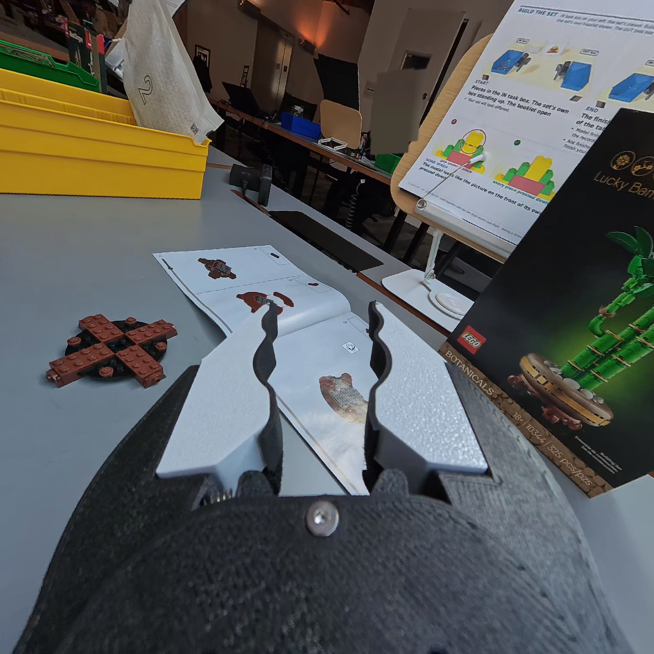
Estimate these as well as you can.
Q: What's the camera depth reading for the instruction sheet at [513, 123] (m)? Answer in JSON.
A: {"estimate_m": 0.333}
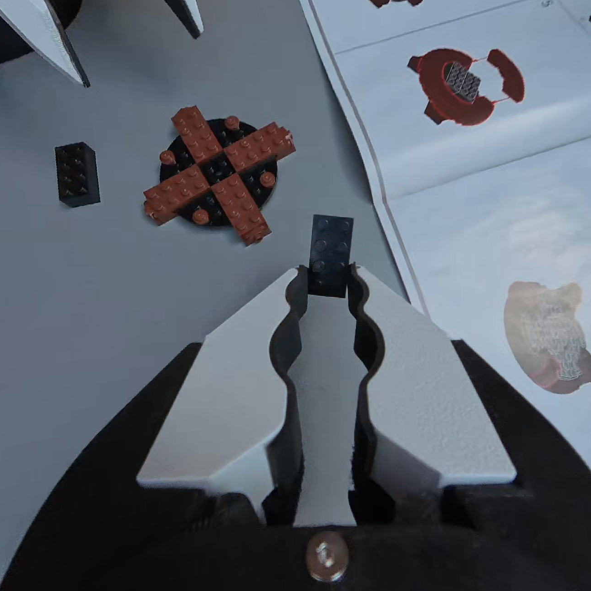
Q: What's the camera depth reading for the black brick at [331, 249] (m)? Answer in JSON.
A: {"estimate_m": 0.146}
